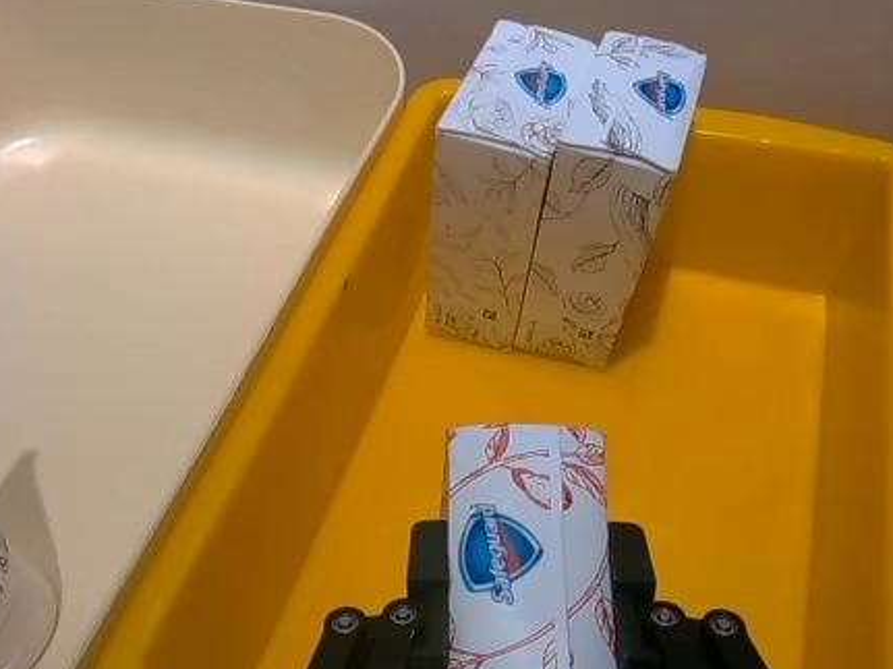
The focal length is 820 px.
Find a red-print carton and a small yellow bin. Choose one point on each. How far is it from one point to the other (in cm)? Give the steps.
Red-print carton: pixel (527, 483), depth ≈ 16.1 cm
Small yellow bin: pixel (757, 400), depth ≈ 29.9 cm
Offset across the image ≈ 9.4 cm
Depth offset = 29.9 − 16.1 = 13.8 cm
Total distance = √(offset across the image² + depth offset²) = √(9.4² + 13.8²) = 16.7 cm
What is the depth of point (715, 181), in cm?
29.7
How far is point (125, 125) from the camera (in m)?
0.390
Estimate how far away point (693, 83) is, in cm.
24.7
